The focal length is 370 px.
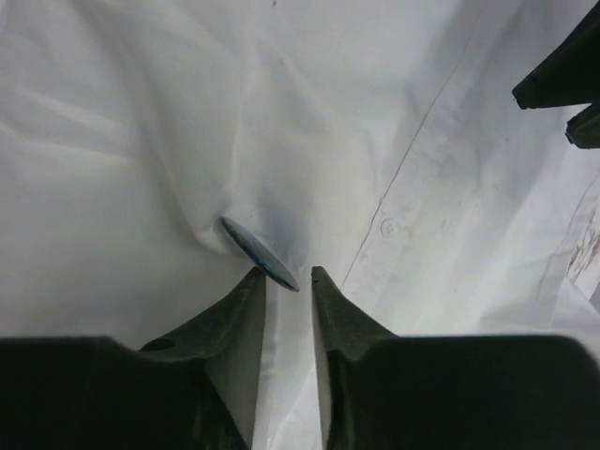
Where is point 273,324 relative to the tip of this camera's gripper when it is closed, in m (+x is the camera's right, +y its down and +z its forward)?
(-0.008, 0.028, 0.031)

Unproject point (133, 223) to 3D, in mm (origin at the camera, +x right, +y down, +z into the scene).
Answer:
(-64, -1, 139)

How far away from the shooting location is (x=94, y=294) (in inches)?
5.17

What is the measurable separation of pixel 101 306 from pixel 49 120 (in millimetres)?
66

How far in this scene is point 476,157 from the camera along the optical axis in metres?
0.244

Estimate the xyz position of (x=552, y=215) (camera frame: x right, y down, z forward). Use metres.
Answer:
(0.230, -0.011, 0.335)

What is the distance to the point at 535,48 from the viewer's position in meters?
0.244

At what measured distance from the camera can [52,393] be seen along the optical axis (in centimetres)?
3.1

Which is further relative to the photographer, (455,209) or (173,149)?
(455,209)

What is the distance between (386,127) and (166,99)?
10.9cm

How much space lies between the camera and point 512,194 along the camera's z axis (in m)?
0.285

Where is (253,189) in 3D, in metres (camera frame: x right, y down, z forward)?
(-0.021, -0.016, 0.161)

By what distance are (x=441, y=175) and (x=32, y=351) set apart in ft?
0.749

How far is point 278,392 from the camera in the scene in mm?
186

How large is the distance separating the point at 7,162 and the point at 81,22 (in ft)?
0.163

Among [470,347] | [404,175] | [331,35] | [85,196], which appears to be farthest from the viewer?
[404,175]

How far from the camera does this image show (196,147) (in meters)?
0.146

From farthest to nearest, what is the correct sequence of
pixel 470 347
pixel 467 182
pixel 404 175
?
1. pixel 467 182
2. pixel 404 175
3. pixel 470 347

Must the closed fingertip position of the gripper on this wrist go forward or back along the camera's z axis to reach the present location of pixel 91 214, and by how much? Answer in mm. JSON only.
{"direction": "back", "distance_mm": 20}

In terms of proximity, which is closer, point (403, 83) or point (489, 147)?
point (403, 83)

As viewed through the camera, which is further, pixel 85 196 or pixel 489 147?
pixel 489 147

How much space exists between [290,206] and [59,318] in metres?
0.099

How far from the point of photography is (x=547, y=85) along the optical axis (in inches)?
6.75

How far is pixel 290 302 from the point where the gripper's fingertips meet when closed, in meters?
0.038

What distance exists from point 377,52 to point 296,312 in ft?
0.435

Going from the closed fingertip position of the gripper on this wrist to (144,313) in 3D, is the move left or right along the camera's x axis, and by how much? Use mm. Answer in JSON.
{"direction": "left", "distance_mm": 56}

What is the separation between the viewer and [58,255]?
12.2 centimetres
